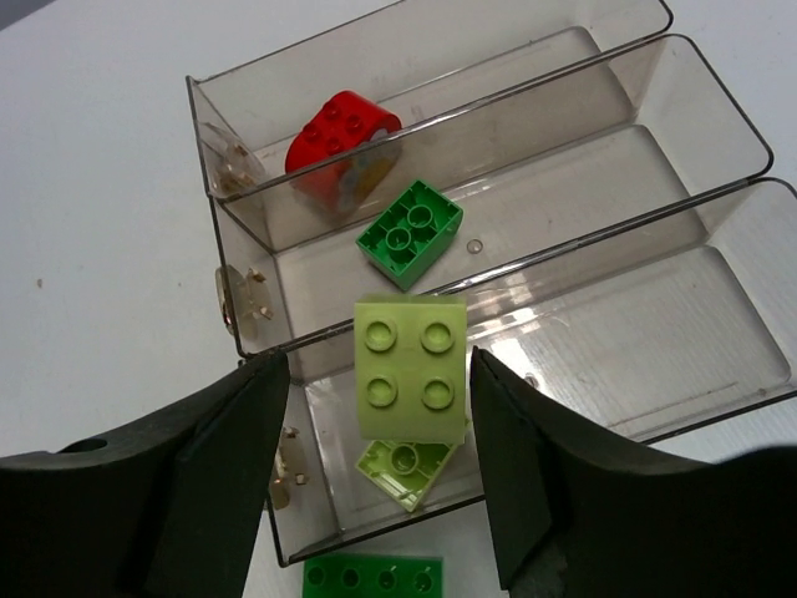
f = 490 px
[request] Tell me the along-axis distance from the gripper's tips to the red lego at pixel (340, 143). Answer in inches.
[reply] 5.4 inches from the fingertips.
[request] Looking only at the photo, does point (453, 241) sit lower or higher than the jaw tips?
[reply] In the photo, point (453, 241) appears higher than the jaw tips.
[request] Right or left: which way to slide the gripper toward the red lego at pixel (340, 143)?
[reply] My answer: left.
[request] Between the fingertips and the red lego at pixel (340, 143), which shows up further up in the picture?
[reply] In the picture, the red lego at pixel (340, 143) appears further up.
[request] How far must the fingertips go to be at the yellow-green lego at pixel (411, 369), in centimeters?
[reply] Looks like 1.3 centimeters.
